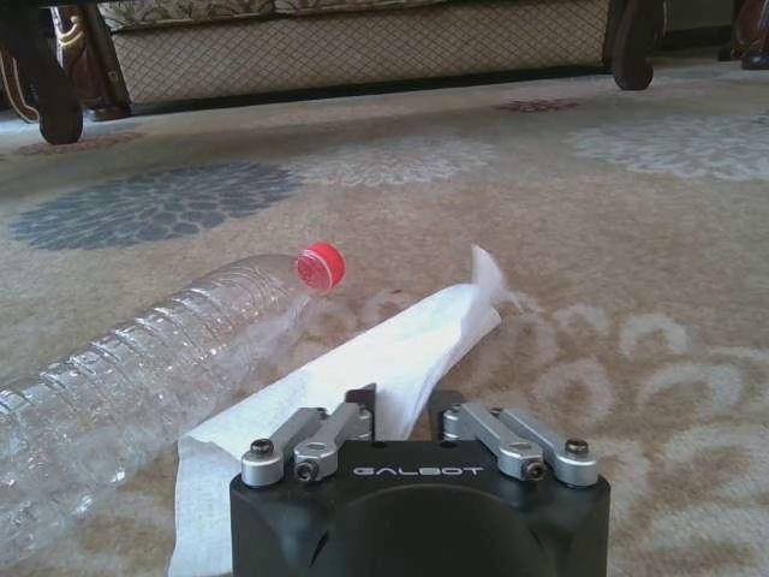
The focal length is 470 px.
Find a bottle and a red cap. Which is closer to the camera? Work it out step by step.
Bottle: at (84, 423), depth ~ 19.5 cm
Red cap: at (319, 263), depth ~ 30.9 cm
Compare the depths: 19.5 < 30.9
Closer: bottle
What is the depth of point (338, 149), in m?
0.851
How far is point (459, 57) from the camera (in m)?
1.599
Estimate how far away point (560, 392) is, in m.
0.244
